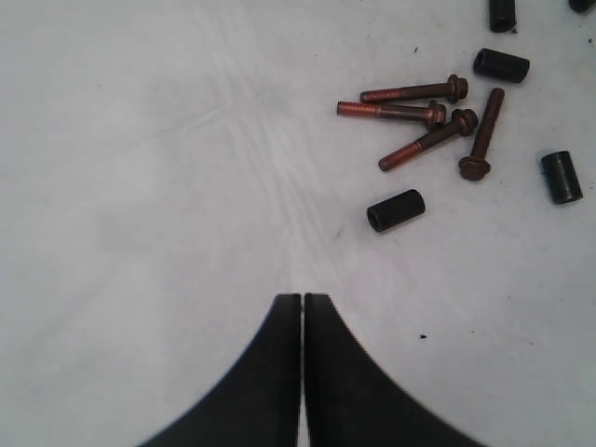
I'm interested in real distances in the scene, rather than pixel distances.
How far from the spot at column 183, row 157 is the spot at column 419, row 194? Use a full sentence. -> The real-world distance between the spot at column 419, row 194 and the spot at column 183, row 157 is approximately 15.1 cm.
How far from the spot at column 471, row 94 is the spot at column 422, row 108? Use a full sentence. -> The real-world distance between the spot at column 422, row 108 and the spot at column 471, row 94 is approximately 4.3 cm.
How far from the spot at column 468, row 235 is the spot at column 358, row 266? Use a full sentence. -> The real-world distance between the spot at column 358, row 266 and the spot at column 468, row 235 is approximately 7.6 cm.
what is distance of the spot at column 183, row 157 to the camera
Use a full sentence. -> The spot at column 183, row 157 sits 29.2 cm from the camera.
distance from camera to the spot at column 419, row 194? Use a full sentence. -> Measured from the camera, the spot at column 419, row 194 is 29.1 cm away.
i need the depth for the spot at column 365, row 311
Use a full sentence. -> The spot at column 365, row 311 is at a depth of 28.1 cm.
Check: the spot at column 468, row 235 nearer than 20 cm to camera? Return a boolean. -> False
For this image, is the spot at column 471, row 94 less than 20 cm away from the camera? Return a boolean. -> False
